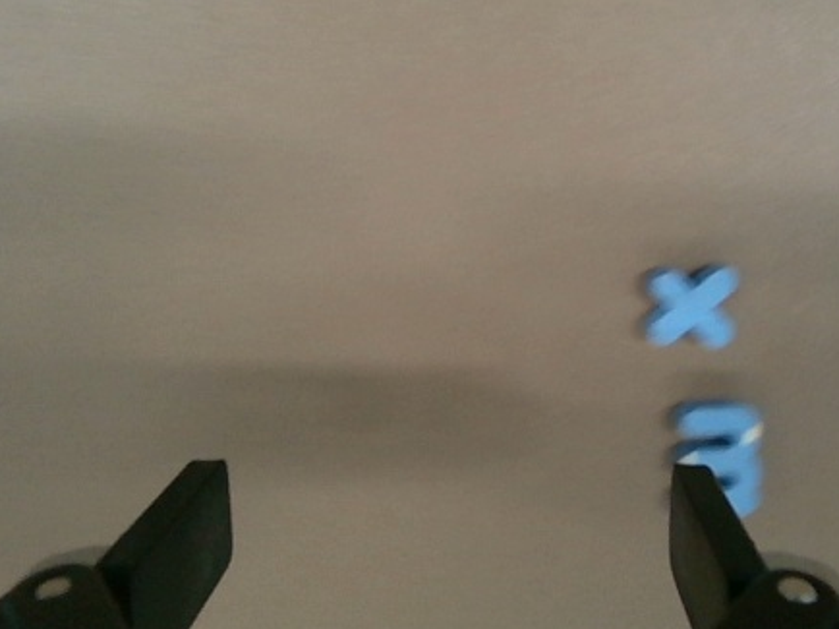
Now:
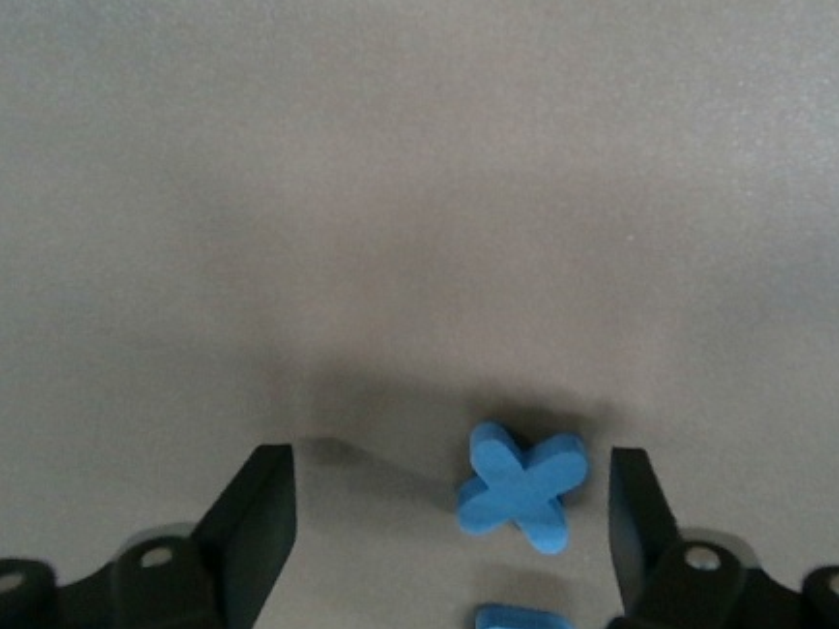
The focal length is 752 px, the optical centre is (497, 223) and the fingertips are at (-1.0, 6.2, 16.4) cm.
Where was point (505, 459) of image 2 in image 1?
[676, 286]
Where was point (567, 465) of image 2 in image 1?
[723, 279]
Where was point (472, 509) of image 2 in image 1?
[661, 327]
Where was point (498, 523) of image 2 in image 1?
[681, 332]
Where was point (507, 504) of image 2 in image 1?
[682, 319]
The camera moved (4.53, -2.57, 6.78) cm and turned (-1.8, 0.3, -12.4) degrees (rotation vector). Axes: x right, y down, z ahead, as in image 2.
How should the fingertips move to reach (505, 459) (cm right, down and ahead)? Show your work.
Match in image 1: (676, 286)
Lens distortion: small
With the camera's turn undone = (676, 286) rotated by (1.8, -0.3, 12.4) degrees = (656, 299)
Shift in y = 299 − 459 = -160 px
Pixels from centre = 299 − 223 = 76 px
Depth = (focal length × move down − pixels from centre × move ahead) / shift = (752 × (-2.57) − 76 × 6.78) / (-160) = (-1932.64 − 515.28) / (-160) = -2447.92 / (-160) = 15.3 cm
Right of the camera = (x − centre x) × depth / focal length = (505 − 497) × 15.3 / 752 = 0.2 cm
Down from the camera = (y − centre y) × depth / focal length = (459 − 223) × 15.3 / 752 = 4.8 cm
Offset = (right, down, depth) − fingertips = (0.2, 4.8, 15.3) − (-1.0, 6.2, 16.4) = (1.2, -1.4, -1.1) cm
Is that point where the fingertips would close? maybe
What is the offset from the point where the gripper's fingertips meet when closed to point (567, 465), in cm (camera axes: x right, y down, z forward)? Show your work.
Match in image 1: (723, 279)
Lens distortion: small
With the camera's turn undone = (723, 279) rotated by (1.8, -0.3, 12.4) degrees = (703, 302)
Shift in y = 302 − 465 = -163 px
Pixels from centre = 302 − 223 = 79 px
Depth = (focal length × move down − pixels from centre × move ahead) / shift = (752 × (-2.57) − 79 × 6.78) / (-163) = (-1932.64 − 535.62) / (-163) = -2468.26 / (-163) = 15.1 cm
Right of the camera = (x − centre x) × depth / focal length = (567 − 497) × 15.1 / 752 = 1.4 cm
Down from the camera = (y − centre y) × depth / focal length = (465 − 223) × 15.1 / 752 = 4.9 cm
Offset = (right, down, depth) − fingertips = (1.4, 4.9, 15.1) − (-1.0, 6.2, 16.4) = (2.4, -1.3, -1.3) cm
Is that point where the fingertips would close? maybe
